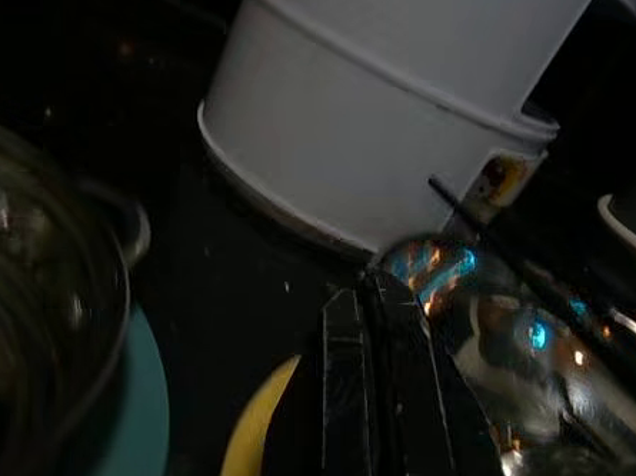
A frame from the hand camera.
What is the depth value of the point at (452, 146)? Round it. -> 32 cm
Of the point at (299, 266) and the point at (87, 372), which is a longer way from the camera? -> the point at (299, 266)
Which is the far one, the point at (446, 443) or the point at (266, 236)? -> the point at (266, 236)
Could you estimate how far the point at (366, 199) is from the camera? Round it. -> 34 cm
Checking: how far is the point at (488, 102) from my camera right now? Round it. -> 31 cm
